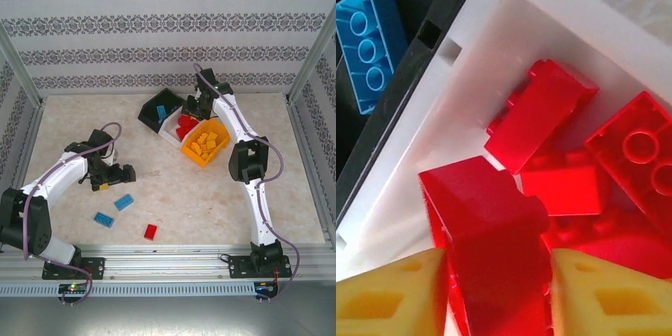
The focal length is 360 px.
lateral correction for the white open-top plastic bin at pixel (x=569, y=30)	right
fingers to the white open-top plastic bin at pixel (x=569, y=30) forward along the tool axis	1.0 inches
the red studded plastic brick at pixel (x=480, y=227) offset from fingertips	left: 0.2 inches, then up: 0.7 inches, then back: 0.2 inches
